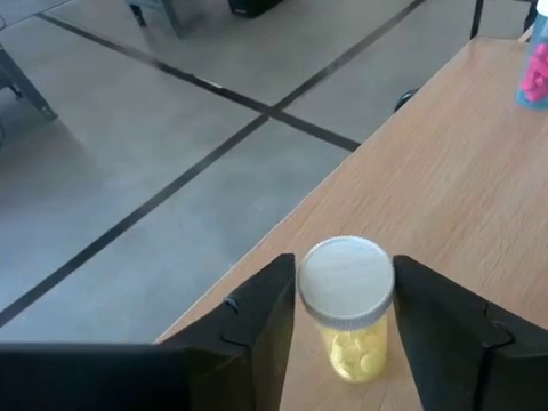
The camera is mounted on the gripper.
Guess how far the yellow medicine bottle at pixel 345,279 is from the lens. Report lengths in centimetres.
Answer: 9.8
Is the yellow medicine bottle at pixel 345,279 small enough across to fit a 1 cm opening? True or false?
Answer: False.
